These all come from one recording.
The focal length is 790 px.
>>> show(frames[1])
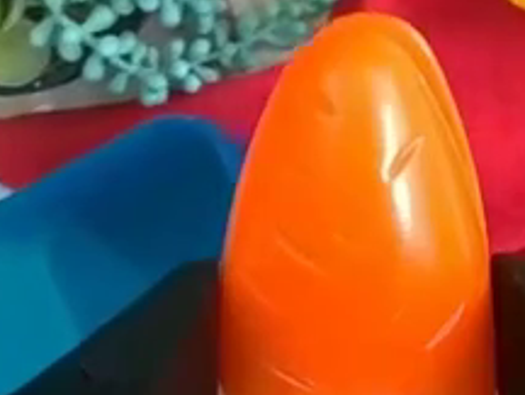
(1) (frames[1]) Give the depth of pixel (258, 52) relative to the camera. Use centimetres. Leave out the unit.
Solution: 30.7
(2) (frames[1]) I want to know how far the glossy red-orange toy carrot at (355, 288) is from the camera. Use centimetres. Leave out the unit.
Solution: 8.8
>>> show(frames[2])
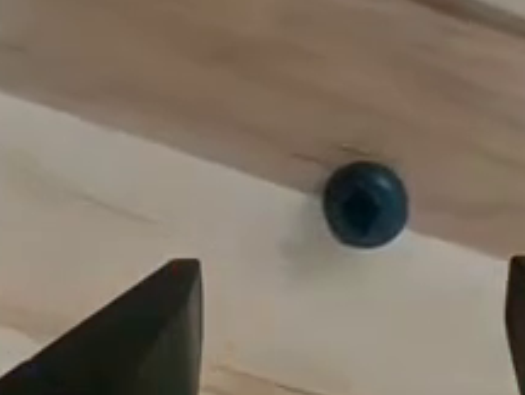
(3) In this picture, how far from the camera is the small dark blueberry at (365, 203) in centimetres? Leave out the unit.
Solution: 14.2
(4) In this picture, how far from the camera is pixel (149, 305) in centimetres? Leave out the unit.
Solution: 9.0
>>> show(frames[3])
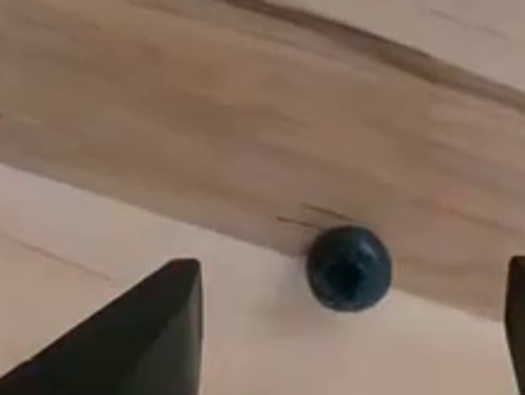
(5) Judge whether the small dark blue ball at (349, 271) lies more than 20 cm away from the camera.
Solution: Nope.
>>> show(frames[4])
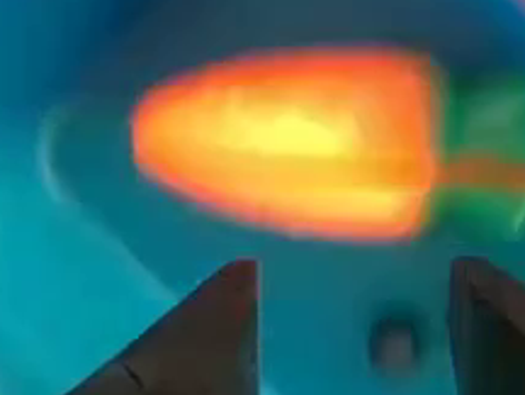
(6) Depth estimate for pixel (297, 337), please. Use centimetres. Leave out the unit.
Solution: 21.4
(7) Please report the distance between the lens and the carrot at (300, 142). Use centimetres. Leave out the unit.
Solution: 16.1
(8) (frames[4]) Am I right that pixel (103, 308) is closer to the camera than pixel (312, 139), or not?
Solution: Nope.
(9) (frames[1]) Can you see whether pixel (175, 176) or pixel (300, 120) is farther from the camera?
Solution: pixel (175, 176)
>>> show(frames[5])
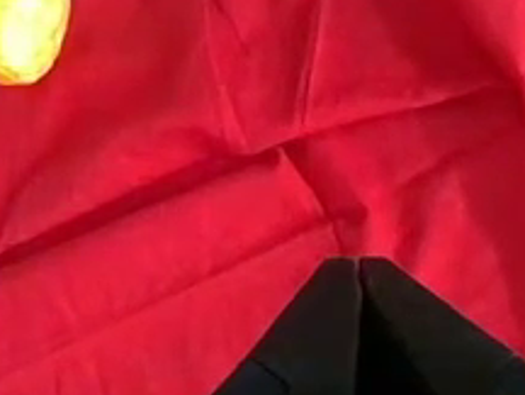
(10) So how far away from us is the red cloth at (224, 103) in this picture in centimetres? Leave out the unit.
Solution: 34.1
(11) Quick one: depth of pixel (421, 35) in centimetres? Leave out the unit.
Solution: 35.0
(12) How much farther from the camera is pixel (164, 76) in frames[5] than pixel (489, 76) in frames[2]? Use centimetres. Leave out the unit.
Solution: 21.1
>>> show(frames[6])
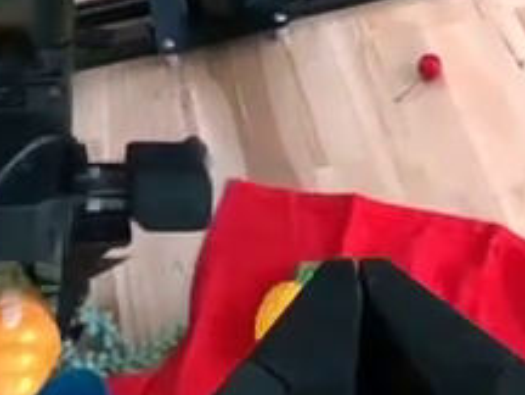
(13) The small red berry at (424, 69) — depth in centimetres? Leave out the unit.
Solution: 69.6
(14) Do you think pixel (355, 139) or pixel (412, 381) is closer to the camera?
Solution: pixel (412, 381)
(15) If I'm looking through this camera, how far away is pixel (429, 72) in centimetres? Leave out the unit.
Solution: 69.5
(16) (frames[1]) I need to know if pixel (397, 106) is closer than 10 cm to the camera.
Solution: Yep.
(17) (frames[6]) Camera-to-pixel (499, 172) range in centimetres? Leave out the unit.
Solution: 64.2
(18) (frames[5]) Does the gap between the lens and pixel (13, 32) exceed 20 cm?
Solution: Yep.
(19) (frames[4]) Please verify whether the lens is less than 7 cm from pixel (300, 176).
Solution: Nope.
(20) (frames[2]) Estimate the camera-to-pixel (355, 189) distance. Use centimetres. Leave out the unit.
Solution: 14.2
